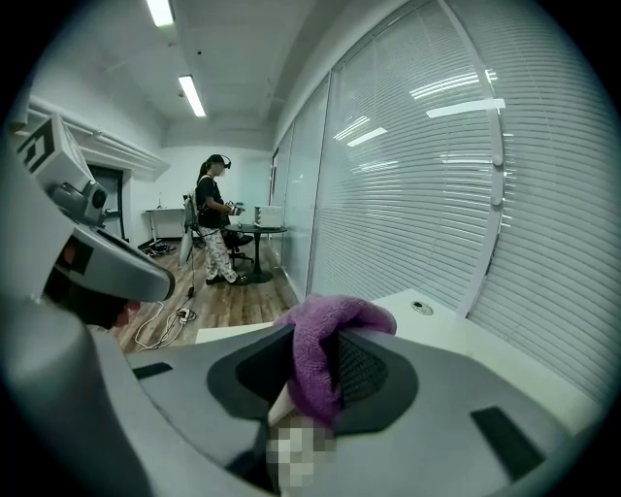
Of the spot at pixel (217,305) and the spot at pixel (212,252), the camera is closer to the spot at pixel (217,305).
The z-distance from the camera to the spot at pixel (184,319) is 101 cm.
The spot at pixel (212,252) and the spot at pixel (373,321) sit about 193 cm from each other.
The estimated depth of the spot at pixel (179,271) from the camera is 181 cm.
